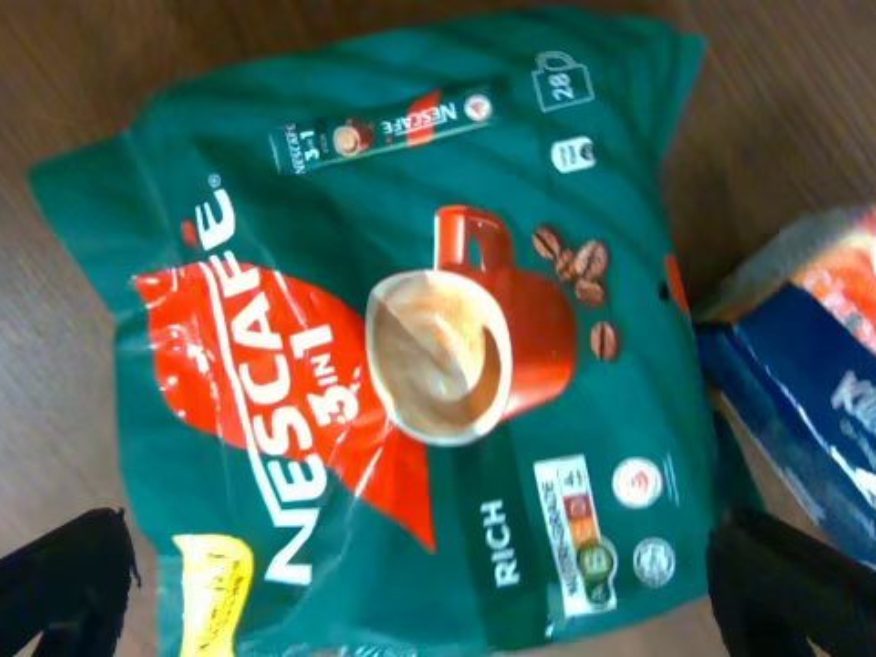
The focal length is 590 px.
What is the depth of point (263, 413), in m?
0.188
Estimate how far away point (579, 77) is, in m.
0.184
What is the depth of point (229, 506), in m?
0.201
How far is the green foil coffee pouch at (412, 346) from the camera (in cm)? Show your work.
Physical size ≈ 19.5 cm
Opposite edges: (119, 395), (681, 302)
Apparent size = √((681 - 119)² + (395 - 302)²) = 570 px
Depth = focal length · physical size / apparent size = 590 · 19.5 / 570 = 20.2 cm
